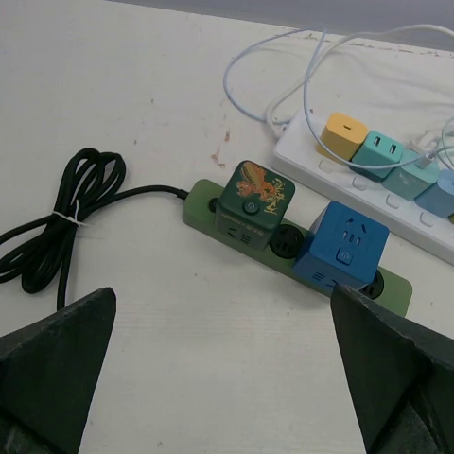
<question>If a push sent the green plug at [257, 194] sliding toward the blue plug at [344, 241], which direction would it head from the camera's viewpoint, left or right?</question>
<answer>right</answer>
<question>If the blue plug at [344, 241] is tapped gently on its right side as the camera sees it, so it shifts a bit, are the green plug at [257, 194] and the blue plug at [344, 241] further apart or closer together afterwards?</question>
<answer>closer together</answer>
